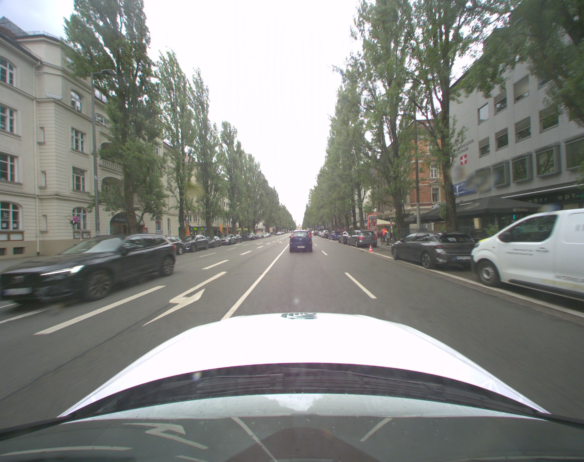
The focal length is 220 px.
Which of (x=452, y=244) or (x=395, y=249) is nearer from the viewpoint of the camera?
(x=452, y=244)

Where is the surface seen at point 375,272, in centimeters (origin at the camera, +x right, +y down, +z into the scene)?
(284, 151, 784)

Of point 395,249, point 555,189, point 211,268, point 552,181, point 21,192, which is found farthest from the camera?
point 21,192

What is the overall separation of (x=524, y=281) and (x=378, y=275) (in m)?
3.40

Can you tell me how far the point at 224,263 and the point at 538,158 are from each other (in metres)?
22.5

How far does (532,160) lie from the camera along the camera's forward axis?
16.0 meters

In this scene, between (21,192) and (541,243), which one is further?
(21,192)

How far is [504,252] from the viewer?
5250 millimetres

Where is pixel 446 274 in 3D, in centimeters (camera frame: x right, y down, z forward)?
(498, 146, 722)

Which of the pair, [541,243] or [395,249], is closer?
[541,243]

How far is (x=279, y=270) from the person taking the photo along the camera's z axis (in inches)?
337

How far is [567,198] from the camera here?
45.9ft

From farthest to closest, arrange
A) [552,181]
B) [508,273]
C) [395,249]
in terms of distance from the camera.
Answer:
[552,181], [395,249], [508,273]

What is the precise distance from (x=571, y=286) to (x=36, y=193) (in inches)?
1285

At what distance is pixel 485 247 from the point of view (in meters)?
5.79

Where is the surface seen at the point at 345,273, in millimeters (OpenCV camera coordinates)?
(1774, 1522, 7761)

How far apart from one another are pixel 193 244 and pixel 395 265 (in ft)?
59.6

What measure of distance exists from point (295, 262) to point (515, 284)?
7584 millimetres

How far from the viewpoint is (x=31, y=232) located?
62.9 feet

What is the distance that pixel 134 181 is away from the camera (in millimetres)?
22007

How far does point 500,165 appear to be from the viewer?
18.3 metres

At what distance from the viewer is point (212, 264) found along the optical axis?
10684mm

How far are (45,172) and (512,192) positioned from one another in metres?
40.7
